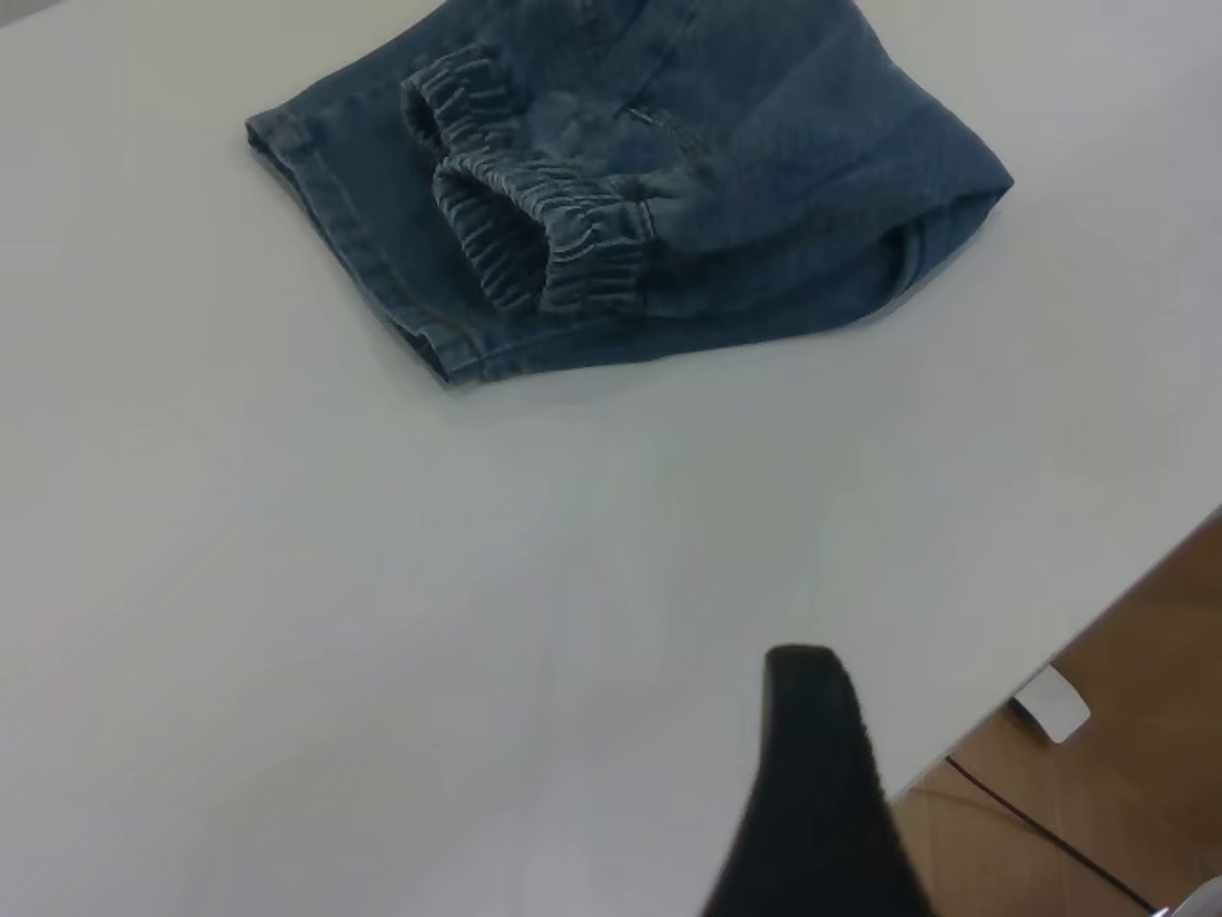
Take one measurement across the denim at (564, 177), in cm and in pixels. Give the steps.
Physical size ≈ 30.3 cm
Opposite edges: (306, 212), (963, 125)
Size in pixels = sqrt((963 - 306)^2 + (212 - 125)^2) = 663 px
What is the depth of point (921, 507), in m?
0.49
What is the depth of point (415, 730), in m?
0.43
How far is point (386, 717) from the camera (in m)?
0.43
